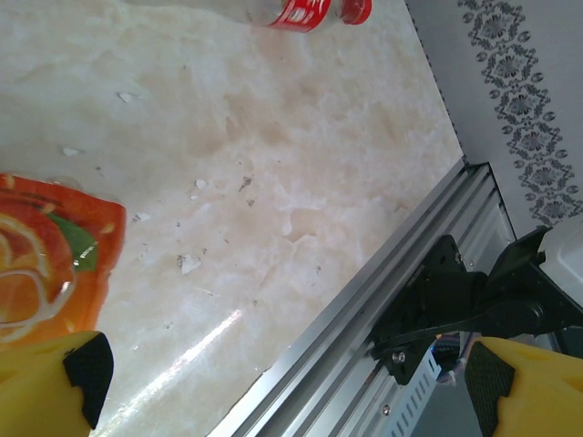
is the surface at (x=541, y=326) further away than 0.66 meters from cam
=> No.
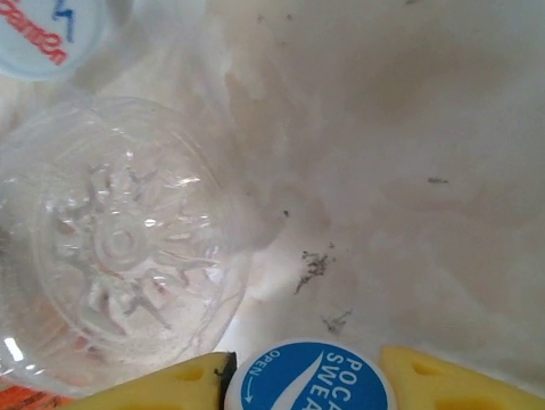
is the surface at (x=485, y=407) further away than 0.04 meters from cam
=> Yes.
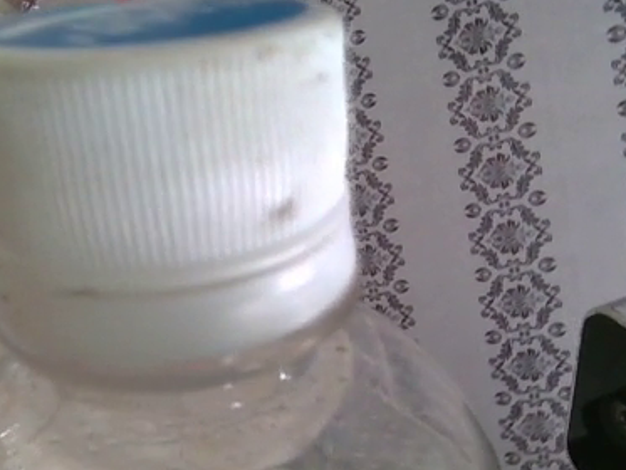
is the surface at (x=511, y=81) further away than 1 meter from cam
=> No.
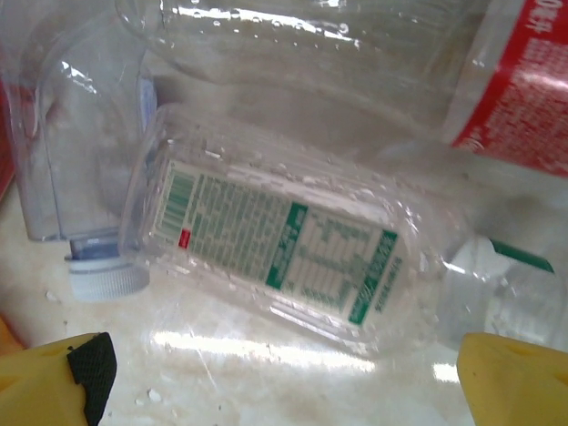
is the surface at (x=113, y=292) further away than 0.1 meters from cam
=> Yes.
